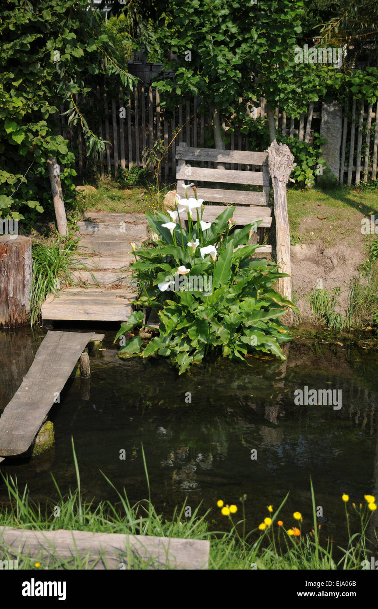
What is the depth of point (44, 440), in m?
4.81
